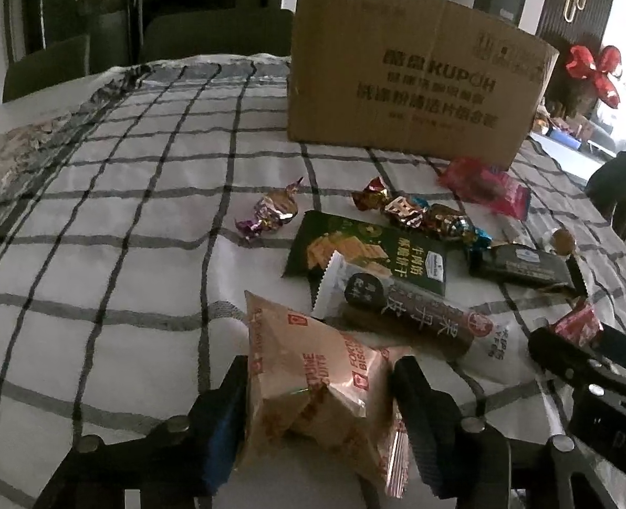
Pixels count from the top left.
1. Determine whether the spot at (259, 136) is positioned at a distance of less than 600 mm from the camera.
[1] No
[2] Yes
[2]
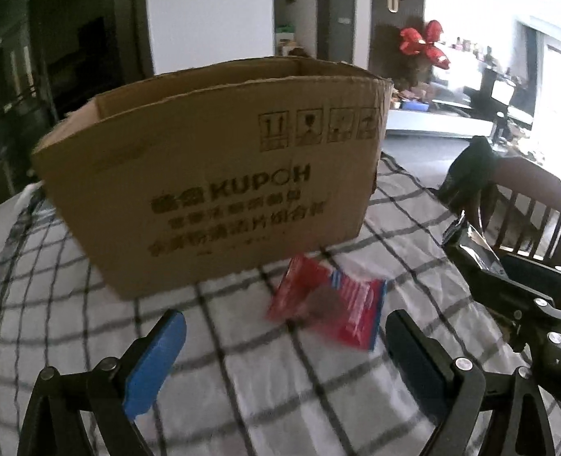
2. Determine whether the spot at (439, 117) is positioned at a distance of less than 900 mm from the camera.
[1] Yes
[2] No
[2]
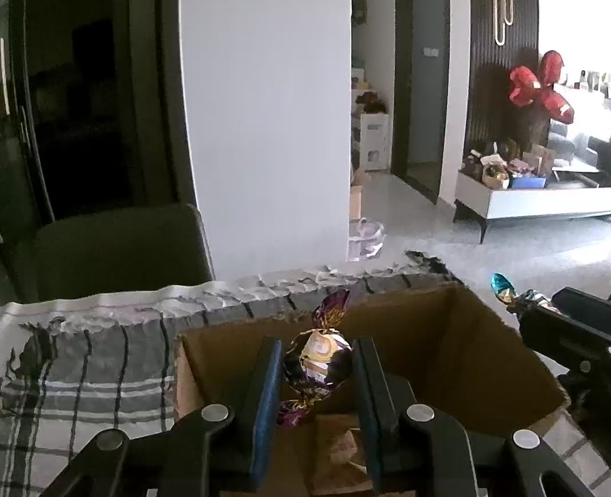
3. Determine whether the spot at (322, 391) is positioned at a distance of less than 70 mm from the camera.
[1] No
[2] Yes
[1]
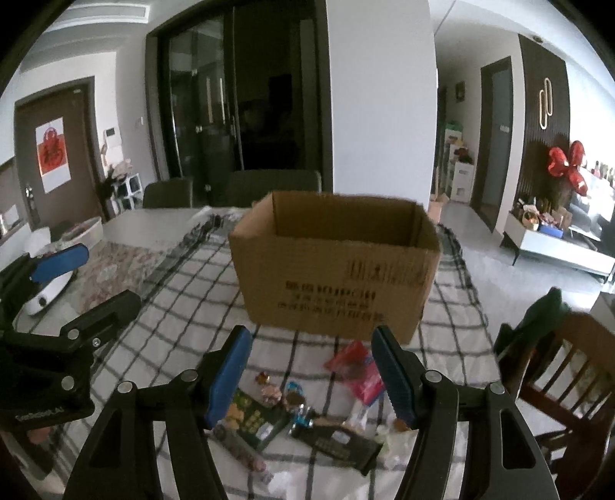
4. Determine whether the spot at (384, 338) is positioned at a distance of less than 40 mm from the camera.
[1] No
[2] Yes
[1]
